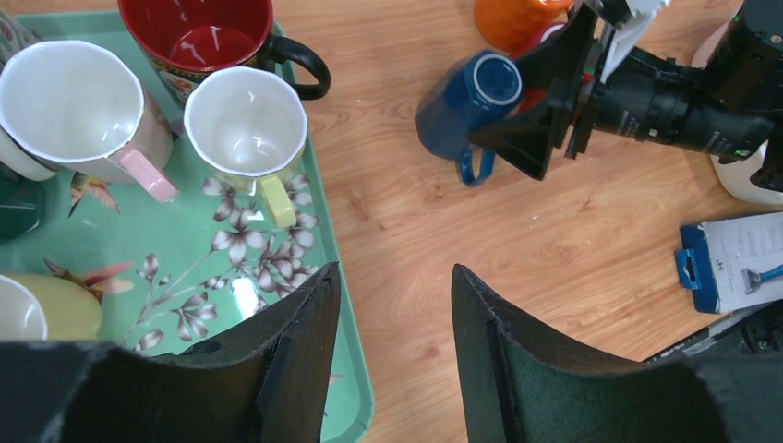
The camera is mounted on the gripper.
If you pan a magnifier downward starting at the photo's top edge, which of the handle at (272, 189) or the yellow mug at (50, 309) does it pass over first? The handle
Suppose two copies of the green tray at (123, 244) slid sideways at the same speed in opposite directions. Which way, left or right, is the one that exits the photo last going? Right
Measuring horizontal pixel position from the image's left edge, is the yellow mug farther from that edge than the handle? No
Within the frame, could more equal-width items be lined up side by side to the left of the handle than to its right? No
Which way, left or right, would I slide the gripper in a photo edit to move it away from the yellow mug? Right
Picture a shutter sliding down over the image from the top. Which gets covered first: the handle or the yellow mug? The handle
